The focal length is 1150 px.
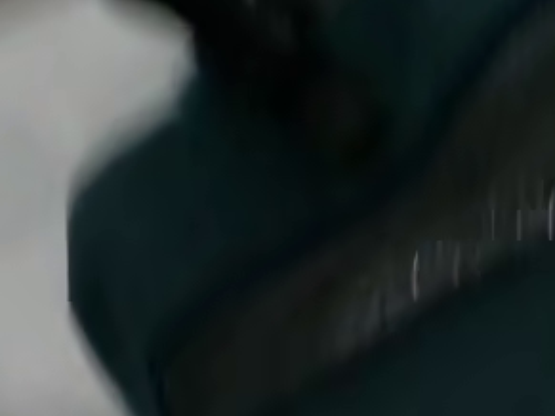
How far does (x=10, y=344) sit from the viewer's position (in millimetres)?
596

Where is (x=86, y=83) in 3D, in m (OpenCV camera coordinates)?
(-0.124, -0.081, 0.771)

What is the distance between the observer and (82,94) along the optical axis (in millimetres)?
761

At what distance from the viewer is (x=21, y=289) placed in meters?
0.628

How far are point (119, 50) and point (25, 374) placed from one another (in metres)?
0.285

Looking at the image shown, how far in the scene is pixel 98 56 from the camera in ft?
2.592

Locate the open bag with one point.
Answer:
(489, 283)

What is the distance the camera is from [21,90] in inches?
31.04

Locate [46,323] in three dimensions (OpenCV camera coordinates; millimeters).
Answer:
(-120, 60, 600)

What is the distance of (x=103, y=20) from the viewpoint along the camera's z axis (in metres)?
0.821

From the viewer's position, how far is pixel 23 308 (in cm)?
61.6

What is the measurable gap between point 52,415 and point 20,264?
0.125m

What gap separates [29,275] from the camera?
24.98 inches
